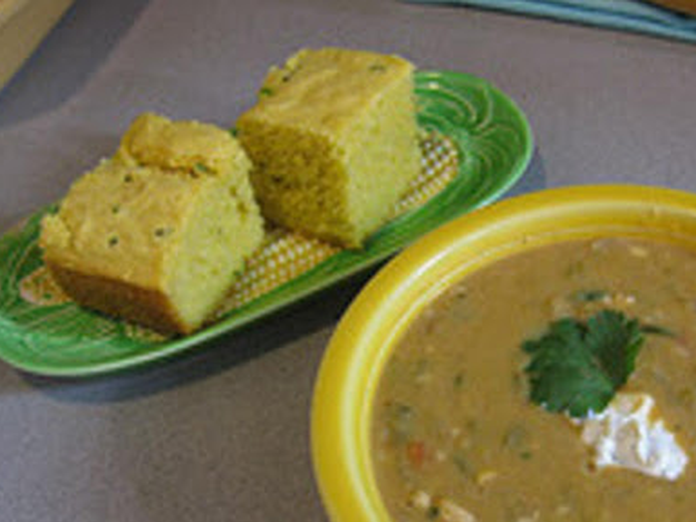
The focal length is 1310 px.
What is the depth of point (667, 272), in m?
0.37
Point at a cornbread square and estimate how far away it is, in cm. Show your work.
Pixel: (156, 225)
Edges: (77, 301), (240, 145)
Apparent span = √((240 − 77)² + (301 − 145)²) = 226 px
Physical span ≈ 7.0 cm
Distance = focal length × physical span / apparent span = 1310 × 7.0 / 226 = 40.6 cm
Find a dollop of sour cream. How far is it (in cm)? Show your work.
Pixel: (633, 437)
Edges: (573, 419), (686, 464)
Apparent span = √((686 − 573)² + (464 − 419)²) = 122 px
Physical span ≈ 3.1 cm
Distance = focal length × physical span / apparent span = 1310 × 3.1 / 122 = 33.3 cm
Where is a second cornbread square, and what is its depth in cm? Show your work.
Pixel: (332, 142)
Edges: (309, 232), (356, 51)
Apparent span = √((356 − 309)² + (232 − 51)²) = 187 px
Physical span ≈ 6.1 cm
Distance = focal length × physical span / apparent span = 1310 × 6.1 / 187 = 42.7 cm
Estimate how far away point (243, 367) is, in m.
0.40
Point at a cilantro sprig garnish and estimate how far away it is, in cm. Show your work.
Pixel: (584, 361)
Edges: (531, 394), (657, 327)
Apparent span = √((657 − 531)² + (394 − 327)²) = 143 px
Physical span ≈ 3.8 cm
Distance = focal length × physical span / apparent span = 1310 × 3.8 / 143 = 34.8 cm
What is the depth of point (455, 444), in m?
0.34
